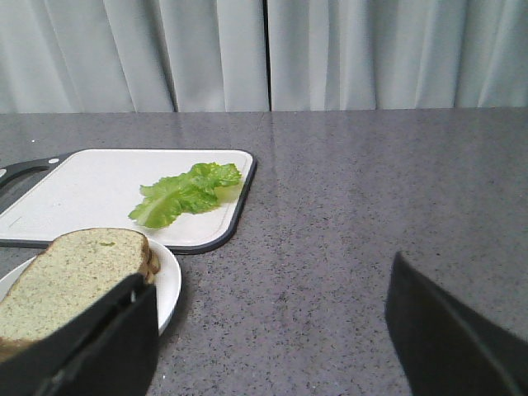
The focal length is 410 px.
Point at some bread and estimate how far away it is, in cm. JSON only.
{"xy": [85, 261], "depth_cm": 37.9}
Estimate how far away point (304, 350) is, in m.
0.33
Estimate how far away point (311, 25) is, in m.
0.72
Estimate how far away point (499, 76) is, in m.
0.71
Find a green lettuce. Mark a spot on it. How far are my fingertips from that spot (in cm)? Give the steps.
Where the fingertips would meet: at (272, 300), depth ≈ 11.7 cm
Green lettuce: at (187, 193), depth ≈ 51.1 cm
Ahead = object depth - fingertip depth = 51.1 - 11.7 = 39.4 cm
Right of the fingertips ≈ -9.6 cm
Down from the fingertips ≈ -2.6 cm
Straight-line distance = √(ahead² + right² + down²) = √(39.4² + (-9.6)² + (-2.6)²) = 40.6 cm
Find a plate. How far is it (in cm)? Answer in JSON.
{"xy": [167, 282], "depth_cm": 38.6}
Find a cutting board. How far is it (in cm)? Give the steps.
Position in the image: (88, 190)
Edges: (16, 201), (244, 201)
Span in the image = 244 - 16 = 228 px
Real span ≈ 30.9 cm
Distance = focal length × real span / span in the image = 410 × 30.9 / 228 = 55.6 cm
